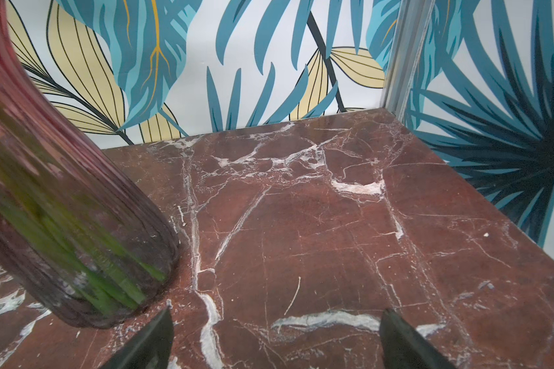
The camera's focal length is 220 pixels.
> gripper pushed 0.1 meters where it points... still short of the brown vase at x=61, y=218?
No
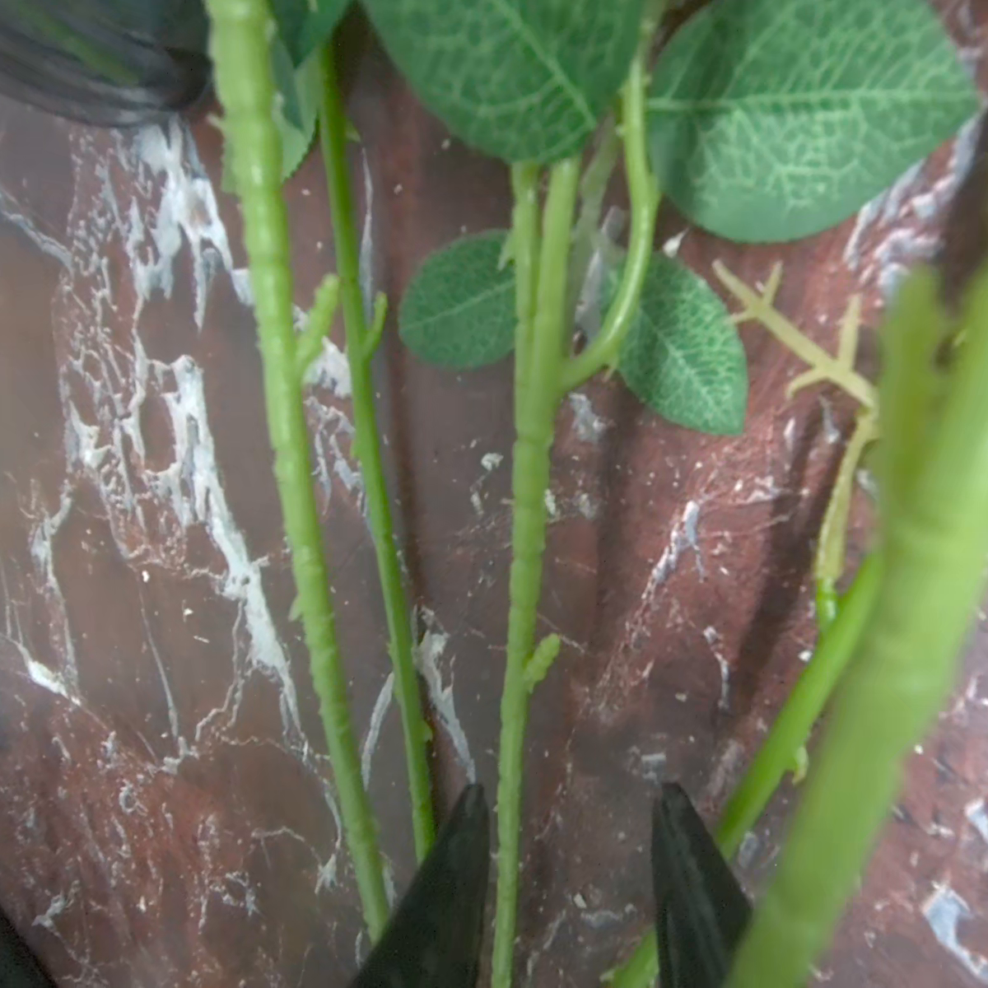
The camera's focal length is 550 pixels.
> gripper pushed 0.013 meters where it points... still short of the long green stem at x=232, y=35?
Yes
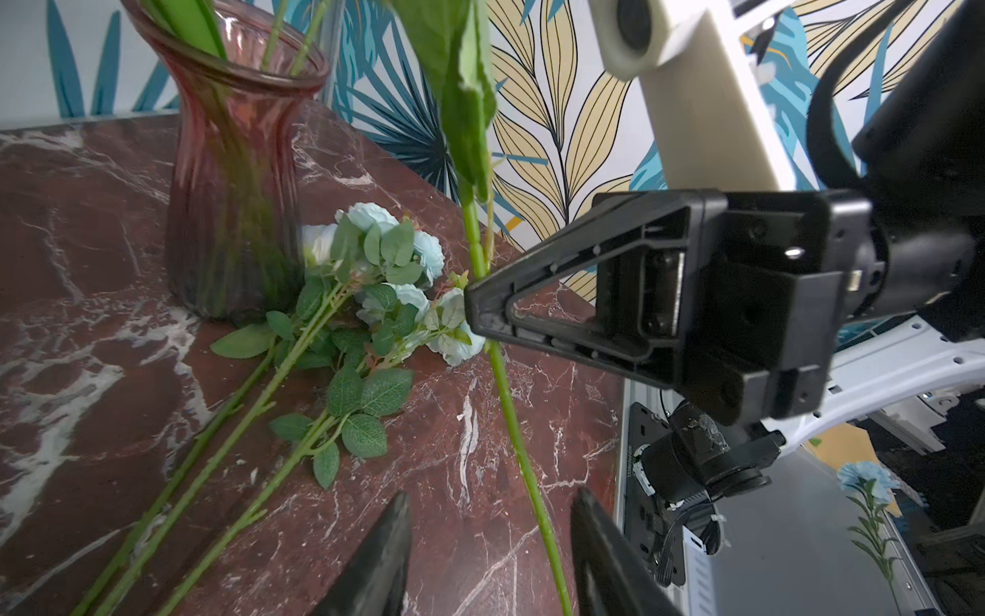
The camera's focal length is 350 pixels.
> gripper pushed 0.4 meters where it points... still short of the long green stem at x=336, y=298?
No
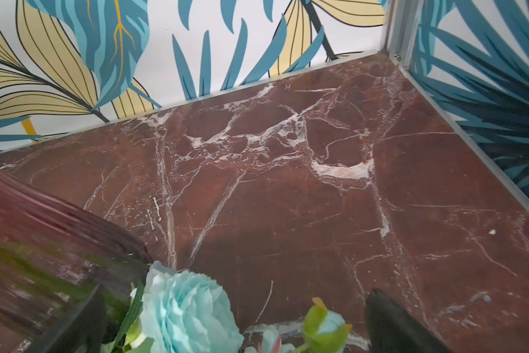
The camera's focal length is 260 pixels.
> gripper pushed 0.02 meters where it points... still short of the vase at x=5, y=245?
Yes
